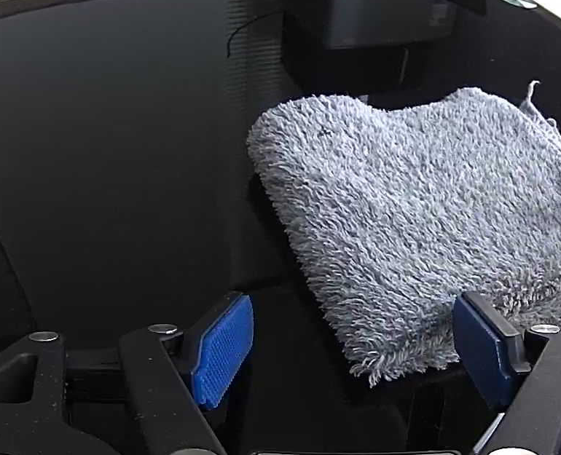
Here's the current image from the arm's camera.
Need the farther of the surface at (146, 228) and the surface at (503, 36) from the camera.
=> the surface at (503, 36)
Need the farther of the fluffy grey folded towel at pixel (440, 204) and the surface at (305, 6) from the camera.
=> the surface at (305, 6)
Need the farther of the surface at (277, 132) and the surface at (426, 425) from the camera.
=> the surface at (277, 132)
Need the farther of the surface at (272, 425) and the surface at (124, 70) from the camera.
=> the surface at (124, 70)
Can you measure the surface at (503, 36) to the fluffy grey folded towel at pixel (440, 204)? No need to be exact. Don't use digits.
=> twenty-five centimetres
